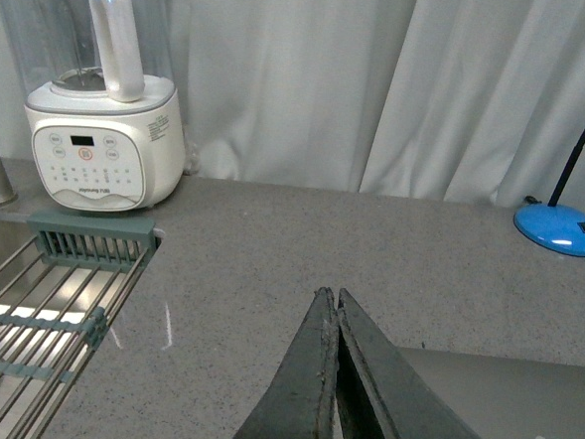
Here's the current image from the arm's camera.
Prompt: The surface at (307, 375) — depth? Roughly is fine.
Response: approximately 68 millimetres

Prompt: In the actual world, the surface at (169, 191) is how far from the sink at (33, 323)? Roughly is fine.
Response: approximately 266 millimetres

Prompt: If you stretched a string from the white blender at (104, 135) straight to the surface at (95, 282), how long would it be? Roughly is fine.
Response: approximately 227 millimetres

